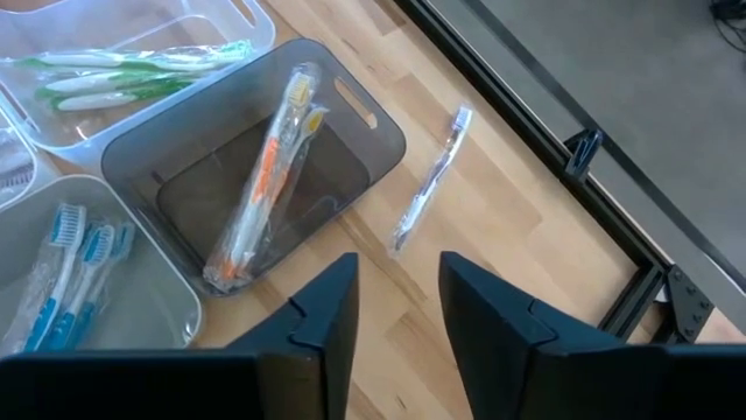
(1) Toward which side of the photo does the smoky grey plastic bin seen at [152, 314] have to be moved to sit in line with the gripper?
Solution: right
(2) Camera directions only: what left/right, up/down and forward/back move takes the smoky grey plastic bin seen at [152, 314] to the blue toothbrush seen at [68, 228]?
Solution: left: 3.4 centimeters / up: 7.1 centimeters / back: 4.2 centimeters
